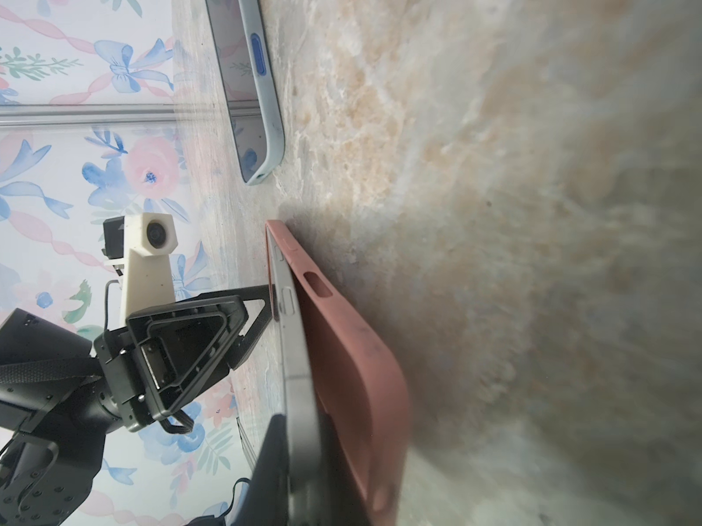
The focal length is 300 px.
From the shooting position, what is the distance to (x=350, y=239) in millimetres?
128

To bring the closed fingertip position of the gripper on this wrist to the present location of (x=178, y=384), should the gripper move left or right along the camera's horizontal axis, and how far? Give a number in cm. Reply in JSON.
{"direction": "left", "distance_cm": 8.9}

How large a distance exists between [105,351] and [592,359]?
0.754 ft

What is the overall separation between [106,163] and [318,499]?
81.8cm

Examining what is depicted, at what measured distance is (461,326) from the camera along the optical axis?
0.091 m

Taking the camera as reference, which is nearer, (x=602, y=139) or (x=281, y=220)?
(x=602, y=139)

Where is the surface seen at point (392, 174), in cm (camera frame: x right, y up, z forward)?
(1.2, 2.7, 10.1)

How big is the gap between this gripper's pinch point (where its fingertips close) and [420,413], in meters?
0.046

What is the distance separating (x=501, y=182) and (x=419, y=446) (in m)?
0.094

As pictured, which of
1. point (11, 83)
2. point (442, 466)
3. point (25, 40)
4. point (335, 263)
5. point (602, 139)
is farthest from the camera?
point (11, 83)

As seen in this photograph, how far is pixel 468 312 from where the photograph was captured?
0.088 meters

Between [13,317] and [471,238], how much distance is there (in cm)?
28.8

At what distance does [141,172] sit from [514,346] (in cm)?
80.8

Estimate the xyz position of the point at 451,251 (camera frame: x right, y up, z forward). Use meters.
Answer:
(0.027, 0.003, 0.089)

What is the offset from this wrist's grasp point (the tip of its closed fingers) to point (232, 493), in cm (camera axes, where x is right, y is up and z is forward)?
(-25.5, -44.6, 54.6)

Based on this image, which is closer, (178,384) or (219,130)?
(178,384)

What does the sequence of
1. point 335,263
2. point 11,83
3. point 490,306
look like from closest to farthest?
point 490,306 → point 335,263 → point 11,83

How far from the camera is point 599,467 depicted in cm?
7.0

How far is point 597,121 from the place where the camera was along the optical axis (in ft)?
0.194

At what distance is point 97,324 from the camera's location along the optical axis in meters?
0.553

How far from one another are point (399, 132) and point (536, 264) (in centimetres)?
5.2

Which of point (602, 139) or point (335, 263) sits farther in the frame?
point (335, 263)

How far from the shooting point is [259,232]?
0.239 metres

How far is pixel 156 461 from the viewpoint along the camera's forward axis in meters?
0.588

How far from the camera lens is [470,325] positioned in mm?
88

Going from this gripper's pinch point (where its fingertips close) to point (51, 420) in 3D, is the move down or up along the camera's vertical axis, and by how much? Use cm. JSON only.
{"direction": "down", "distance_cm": 6.7}

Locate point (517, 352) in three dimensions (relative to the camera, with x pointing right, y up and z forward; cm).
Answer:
(3.9, -2.0, 7.9)
